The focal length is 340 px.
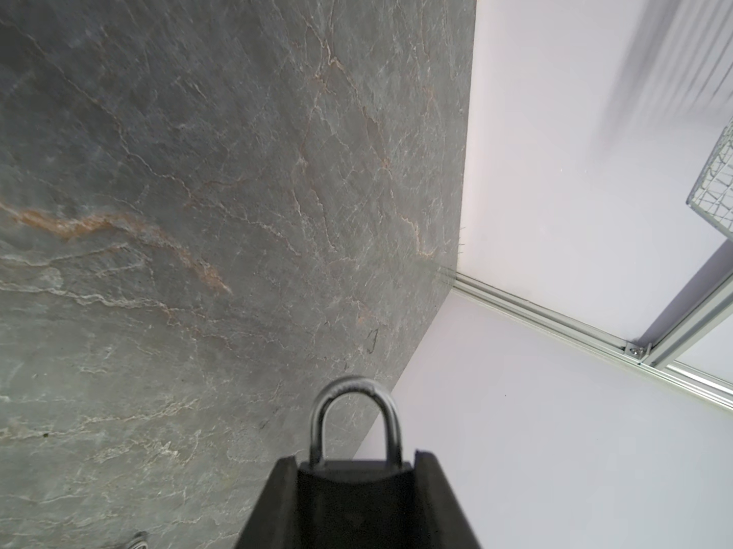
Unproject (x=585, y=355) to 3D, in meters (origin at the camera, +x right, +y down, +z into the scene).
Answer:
(0.447, 0.156, 0.728)

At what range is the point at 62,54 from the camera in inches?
4.99

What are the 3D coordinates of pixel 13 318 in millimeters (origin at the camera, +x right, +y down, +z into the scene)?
(-152, 18, 140)

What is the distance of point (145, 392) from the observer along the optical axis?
0.679ft

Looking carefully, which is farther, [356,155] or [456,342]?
[456,342]

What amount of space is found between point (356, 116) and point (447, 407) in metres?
0.572

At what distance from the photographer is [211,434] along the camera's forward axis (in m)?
0.273

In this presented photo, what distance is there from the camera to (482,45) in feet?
1.494

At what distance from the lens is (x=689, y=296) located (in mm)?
559

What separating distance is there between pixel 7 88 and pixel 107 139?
34mm

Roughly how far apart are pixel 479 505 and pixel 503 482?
5.8 centimetres

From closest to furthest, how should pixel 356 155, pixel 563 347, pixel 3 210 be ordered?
pixel 3 210, pixel 356 155, pixel 563 347

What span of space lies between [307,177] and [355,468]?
0.214 metres

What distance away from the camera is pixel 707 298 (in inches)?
20.61

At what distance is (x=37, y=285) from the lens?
0.143 m

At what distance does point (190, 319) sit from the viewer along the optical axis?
0.714 ft

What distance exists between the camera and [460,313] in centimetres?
79.7

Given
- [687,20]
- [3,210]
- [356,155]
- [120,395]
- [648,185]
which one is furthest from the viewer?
[648,185]

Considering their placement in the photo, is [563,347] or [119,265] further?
[563,347]

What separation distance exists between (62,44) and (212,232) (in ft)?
0.339

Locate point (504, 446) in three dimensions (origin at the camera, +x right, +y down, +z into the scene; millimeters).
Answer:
(256, 301, 651)

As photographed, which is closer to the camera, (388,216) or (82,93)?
(82,93)

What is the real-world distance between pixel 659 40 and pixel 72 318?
558 millimetres
